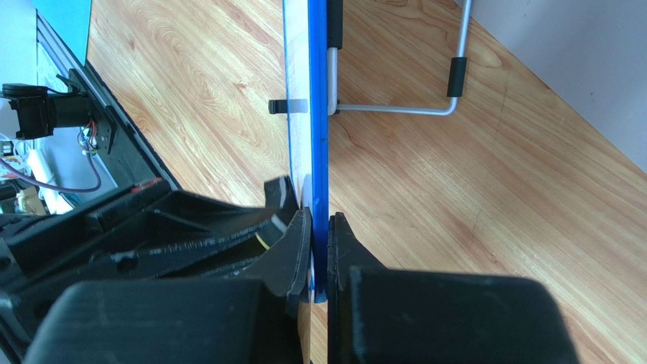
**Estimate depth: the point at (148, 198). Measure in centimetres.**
19.4

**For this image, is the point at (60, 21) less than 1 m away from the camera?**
yes

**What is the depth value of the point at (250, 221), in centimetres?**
18.4

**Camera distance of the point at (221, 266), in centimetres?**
17.7

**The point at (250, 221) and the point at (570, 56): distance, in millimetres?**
212

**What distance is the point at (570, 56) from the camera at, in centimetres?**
19.2

